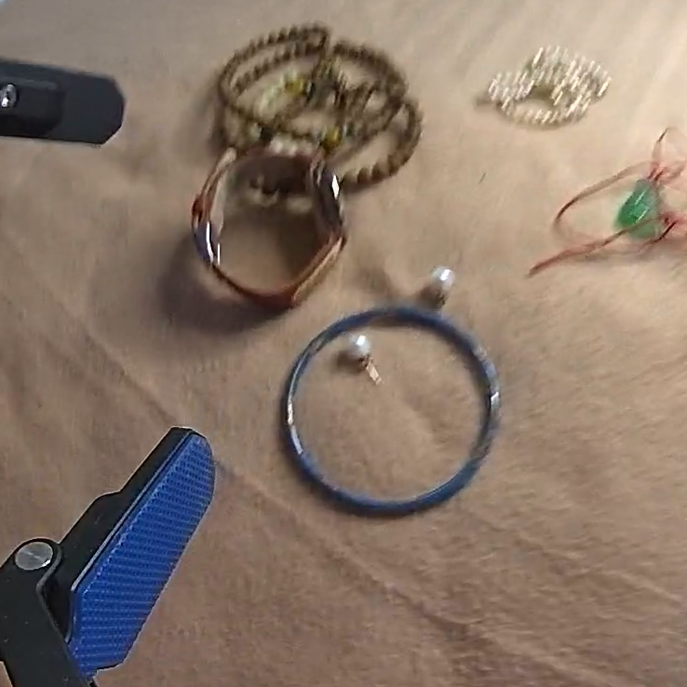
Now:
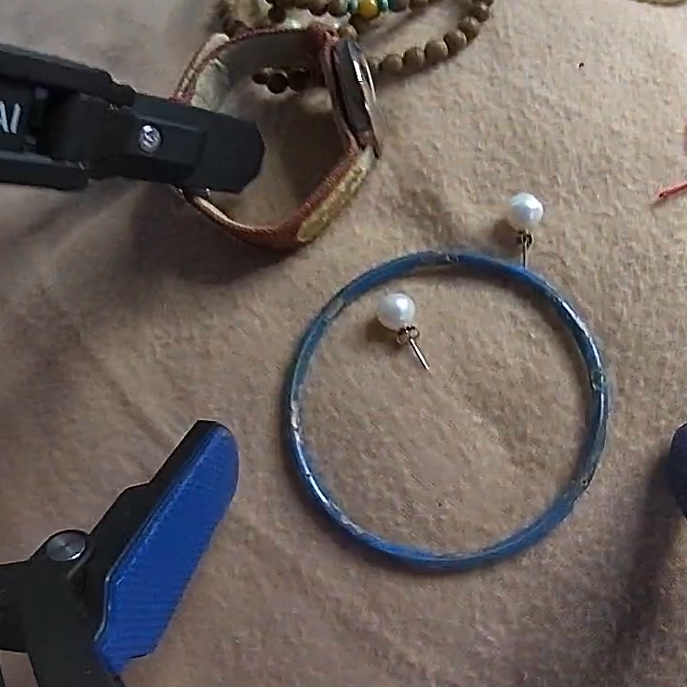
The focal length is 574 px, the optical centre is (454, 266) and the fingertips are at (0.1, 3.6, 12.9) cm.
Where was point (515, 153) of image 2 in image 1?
[434, 240]
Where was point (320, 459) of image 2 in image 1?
[308, 443]
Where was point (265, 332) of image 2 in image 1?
[267, 362]
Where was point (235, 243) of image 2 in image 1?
[245, 303]
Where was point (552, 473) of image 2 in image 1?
[463, 446]
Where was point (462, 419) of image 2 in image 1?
[403, 414]
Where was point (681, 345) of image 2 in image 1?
[549, 362]
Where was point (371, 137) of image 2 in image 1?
[342, 231]
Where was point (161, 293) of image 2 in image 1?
[187, 338]
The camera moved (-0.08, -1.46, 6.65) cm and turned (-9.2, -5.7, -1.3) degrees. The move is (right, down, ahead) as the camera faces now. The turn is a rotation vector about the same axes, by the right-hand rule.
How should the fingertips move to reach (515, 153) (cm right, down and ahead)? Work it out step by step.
Same point in image 1: (434, 240)
Lens distortion: small
Corrected for the turn = (434, 240) rotated by (9.2, 5.7, 1.3) degrees = (493, 146)
Parallax in x = 493 − 515 = -22 px
Pixels from centre = 493 − 454 = 39 px
Depth = (focal length × move right − pixels from centre × move ahead) ÷ parallax = (574 × (-0.08) − 39 × 6.65) ÷ (-22) = (-45.92 − 259.35) ÷ (-22) = -305.27 ÷ (-22) = 13.9 cm
Right of the camera = (x − centre x) × depth ÷ focal length = (515 − 454) × 13.9 ÷ 574 = 1.5 cm
Down from the camera = (y − centre y) × depth ÷ focal length = (153 − 266) × 13.9 ÷ 574 = -2.7 cm
From the fingertips = (right, down, depth) − fingertips = (1.5, -2.7, 13.9) − (0.1, 3.6, 12.9) = (1.4, -6.3, 1.0) cm
Would closing now pinch that exact spot? no
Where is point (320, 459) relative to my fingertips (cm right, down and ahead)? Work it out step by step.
Same point in image 1: (308, 443)
Lens distortion: significant, but it mostly cancels in the depth
Corrected for the turn = (308, 443) rotated by (9.2, 5.7, 1.3) degrees = (369, 341)
Parallax in y = 341 − 459 = -118 px
Pixels from centre = 341 − 266 = 75 px
Depth = (focal length × move down − pixels from centre × move ahead) ÷ parallax = (574 × (-1.46) − 75 × 6.65) ÷ (-118) = (-838.04 − 498.75) ÷ (-118) = -1336.79 ÷ (-118) = 11.3 cm
Right of the camera ≈ -2.8 cm
Down from the camera ≈ 4.1 cm
From the fingertips = (right, down, depth) − fingertips = (-2.8, 4.1, 11.3) − (0.1, 3.6, 12.9) = (-2.9, 0.5, -1.6) cm
Would closing now pinch that exact spot? maybe
